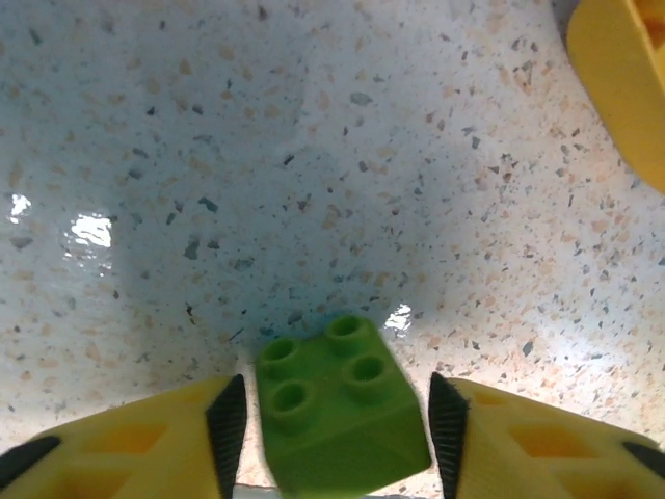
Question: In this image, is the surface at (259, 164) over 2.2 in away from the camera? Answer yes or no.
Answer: Yes.

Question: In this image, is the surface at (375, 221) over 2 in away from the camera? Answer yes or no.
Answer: Yes.

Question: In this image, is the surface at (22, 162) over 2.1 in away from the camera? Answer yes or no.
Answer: Yes.

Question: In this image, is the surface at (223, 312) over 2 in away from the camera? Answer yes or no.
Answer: Yes.

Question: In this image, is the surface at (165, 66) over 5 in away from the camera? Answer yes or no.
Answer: No.

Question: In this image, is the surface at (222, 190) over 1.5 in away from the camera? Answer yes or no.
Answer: Yes.

